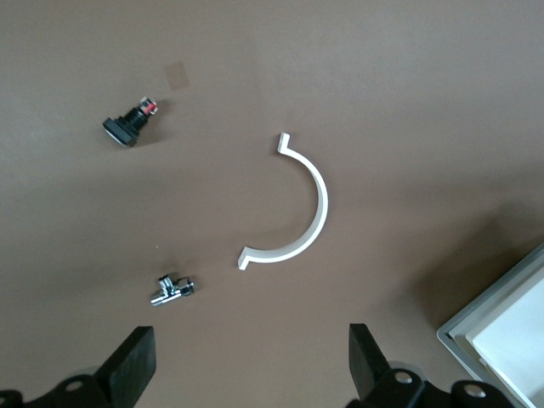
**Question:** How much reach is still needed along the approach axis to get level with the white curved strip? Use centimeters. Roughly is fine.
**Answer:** Looking down the gripper's axis, the fingertips are behind the white curved strip by 29 centimetres.

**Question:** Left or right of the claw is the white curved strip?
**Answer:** Measured against the claw, the white curved strip lies left.

